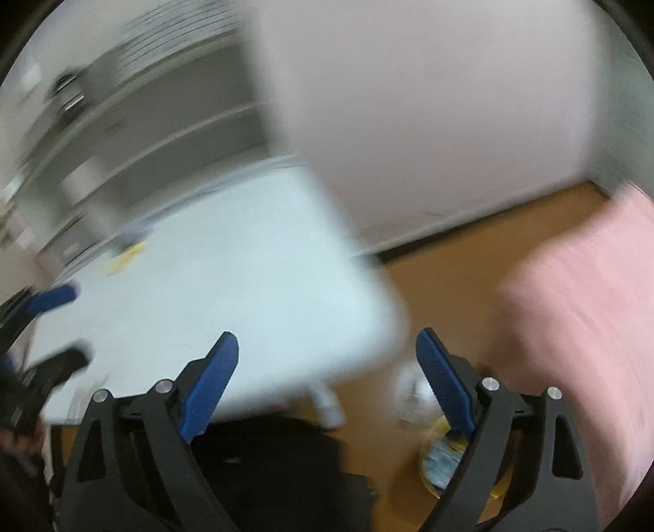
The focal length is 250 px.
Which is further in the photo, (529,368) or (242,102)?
(242,102)

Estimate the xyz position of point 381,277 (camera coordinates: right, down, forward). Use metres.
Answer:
(0.224, 0.031, 1.046)

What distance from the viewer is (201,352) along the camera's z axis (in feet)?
0.66

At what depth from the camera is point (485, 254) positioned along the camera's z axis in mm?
1025

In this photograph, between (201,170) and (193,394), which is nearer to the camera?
(193,394)

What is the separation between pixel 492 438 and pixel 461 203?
114.6 centimetres

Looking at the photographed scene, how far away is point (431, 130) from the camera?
0.71 m

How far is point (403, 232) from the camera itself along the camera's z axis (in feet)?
3.32

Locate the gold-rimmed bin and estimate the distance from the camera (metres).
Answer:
[454,458], 0.488 metres

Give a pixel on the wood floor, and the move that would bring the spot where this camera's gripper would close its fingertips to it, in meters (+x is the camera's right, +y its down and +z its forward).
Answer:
(450, 287), offset (0.498, 0.035, 0.820)

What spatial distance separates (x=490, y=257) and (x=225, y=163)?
1136 mm

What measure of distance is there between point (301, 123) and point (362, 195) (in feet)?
1.09

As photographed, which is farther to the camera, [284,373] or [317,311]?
[317,311]

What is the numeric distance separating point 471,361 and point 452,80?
3.146 ft

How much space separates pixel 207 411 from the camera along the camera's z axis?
0.07 metres

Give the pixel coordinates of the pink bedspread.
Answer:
(581, 327)

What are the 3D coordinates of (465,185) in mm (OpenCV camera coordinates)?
(584, -362, 919)

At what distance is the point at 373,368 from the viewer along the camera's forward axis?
790mm

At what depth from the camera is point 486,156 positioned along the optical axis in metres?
0.84

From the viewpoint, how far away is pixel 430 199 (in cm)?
92.1
